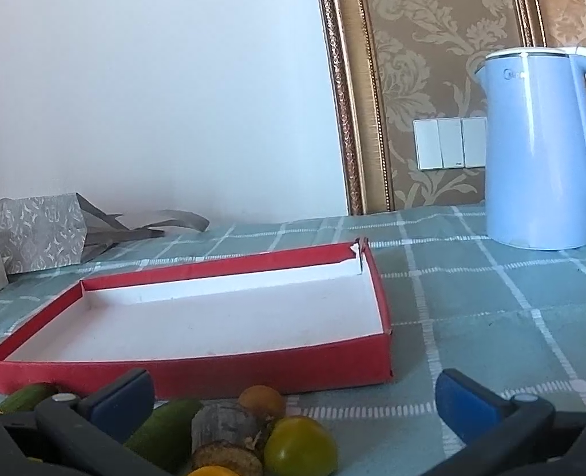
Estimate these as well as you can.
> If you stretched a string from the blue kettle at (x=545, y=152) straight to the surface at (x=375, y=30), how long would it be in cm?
40.6
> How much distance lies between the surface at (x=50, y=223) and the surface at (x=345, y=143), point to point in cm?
52.1
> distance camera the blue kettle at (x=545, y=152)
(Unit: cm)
41.4
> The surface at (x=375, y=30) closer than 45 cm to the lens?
no
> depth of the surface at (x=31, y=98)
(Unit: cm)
89.8
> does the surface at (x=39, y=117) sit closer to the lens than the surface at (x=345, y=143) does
no
